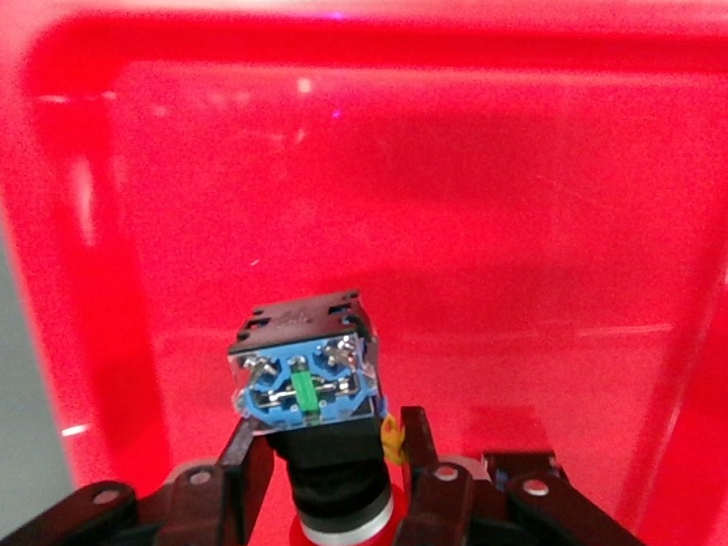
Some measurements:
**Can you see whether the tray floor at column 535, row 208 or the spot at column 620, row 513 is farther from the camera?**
The farther one is the spot at column 620, row 513.

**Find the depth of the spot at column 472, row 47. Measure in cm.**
Approximately 15.1 centimeters.

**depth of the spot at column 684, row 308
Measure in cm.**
Maybe 19.3 centimeters.

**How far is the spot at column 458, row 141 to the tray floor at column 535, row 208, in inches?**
Somewhere around 1.4 inches.

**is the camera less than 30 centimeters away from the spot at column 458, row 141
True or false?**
True

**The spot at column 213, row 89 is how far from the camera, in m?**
0.158 meters from the camera.

